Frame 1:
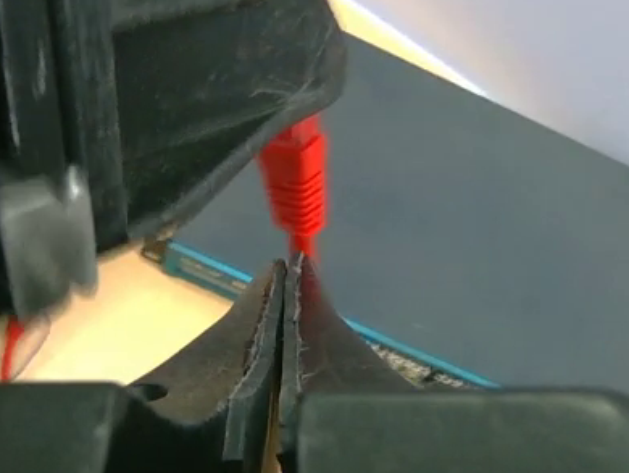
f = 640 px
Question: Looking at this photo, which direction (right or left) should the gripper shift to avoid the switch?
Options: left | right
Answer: left

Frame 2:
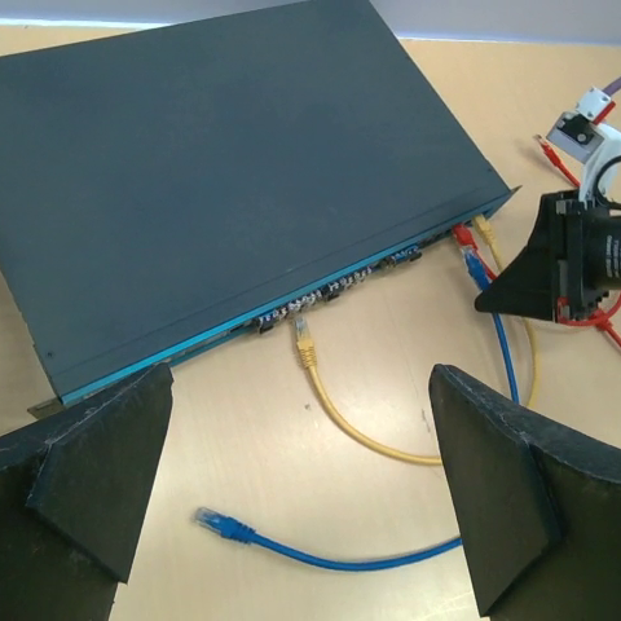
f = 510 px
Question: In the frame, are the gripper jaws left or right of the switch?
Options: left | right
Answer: right

